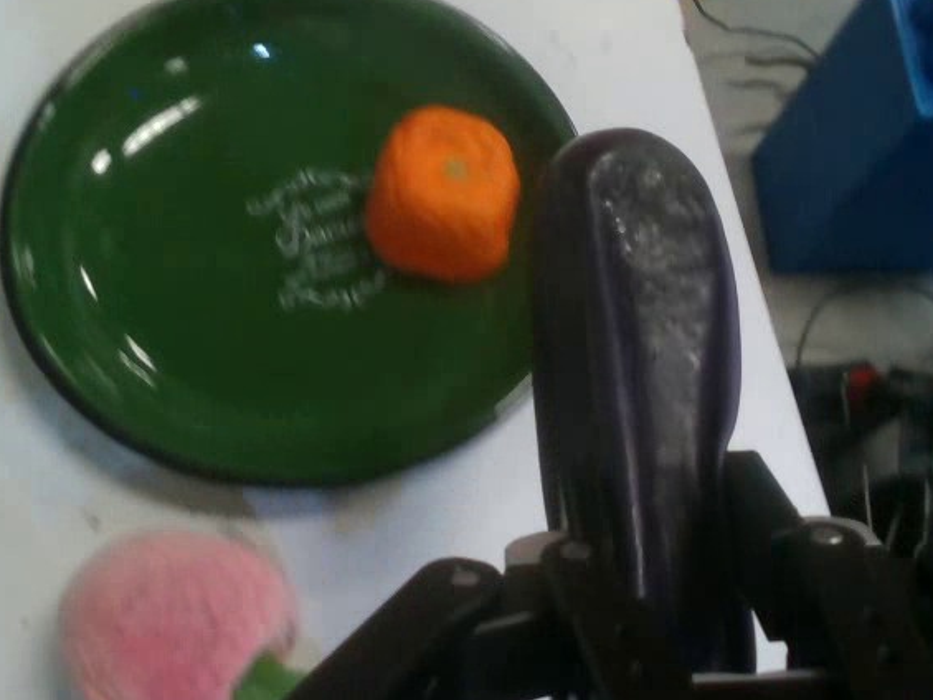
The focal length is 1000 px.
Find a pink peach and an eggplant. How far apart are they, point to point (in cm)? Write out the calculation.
Pink peach: pixel (169, 624), depth ≈ 29.6 cm
Eggplant: pixel (633, 372), depth ≈ 17.7 cm
Difference across the image ≈ 14.2 cm
Depth difference = 29.6 − 17.7 = 11.9 cm
Distance = √(difference across the image² + depth difference²) = √(14.2² + 11.9²) = 18.5 cm
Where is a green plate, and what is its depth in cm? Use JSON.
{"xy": [152, 266], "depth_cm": 38.3}
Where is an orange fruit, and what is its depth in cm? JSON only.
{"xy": [443, 193], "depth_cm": 35.7}
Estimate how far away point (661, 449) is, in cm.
17.3
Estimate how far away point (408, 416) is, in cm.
37.0
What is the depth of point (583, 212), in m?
0.188
